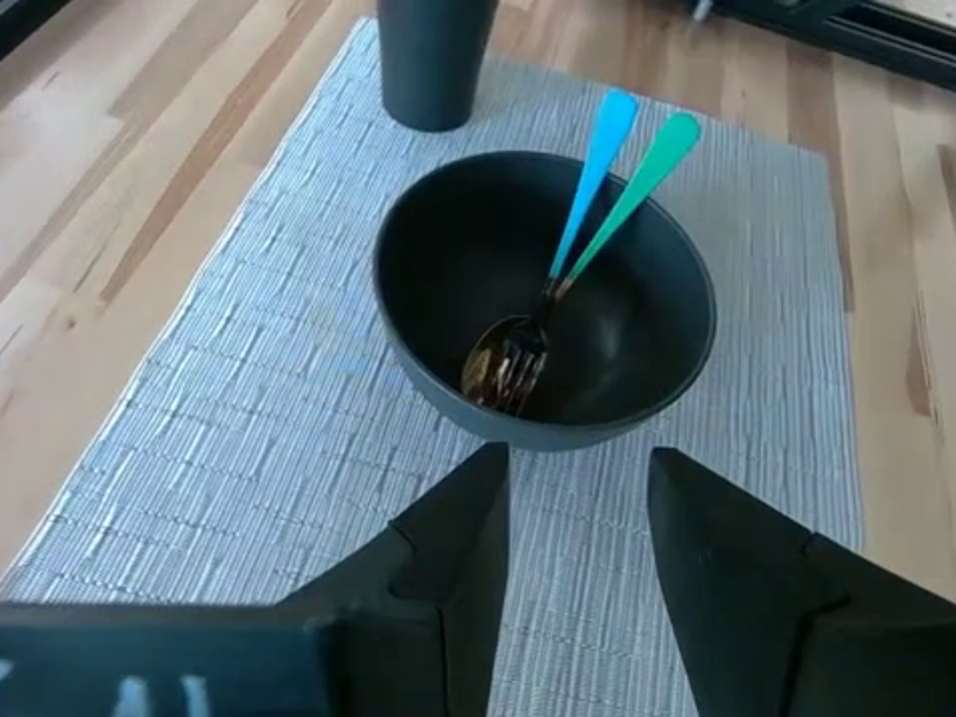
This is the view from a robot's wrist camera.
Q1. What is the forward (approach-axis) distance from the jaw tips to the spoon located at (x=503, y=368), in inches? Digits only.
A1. 8.0

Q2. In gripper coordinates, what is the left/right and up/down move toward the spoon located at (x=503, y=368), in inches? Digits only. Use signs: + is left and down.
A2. 1.0, 2.1

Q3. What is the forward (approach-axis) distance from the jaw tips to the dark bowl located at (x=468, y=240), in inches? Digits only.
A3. 9.5

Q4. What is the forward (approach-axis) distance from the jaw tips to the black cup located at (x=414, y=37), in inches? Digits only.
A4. 12.4

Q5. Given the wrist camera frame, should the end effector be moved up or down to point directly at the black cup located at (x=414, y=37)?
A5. up

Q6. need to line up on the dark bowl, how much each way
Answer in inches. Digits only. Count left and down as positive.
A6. 1.7, -0.1

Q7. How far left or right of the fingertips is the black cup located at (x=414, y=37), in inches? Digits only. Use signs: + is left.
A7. 3.1

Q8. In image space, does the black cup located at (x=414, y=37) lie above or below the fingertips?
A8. above

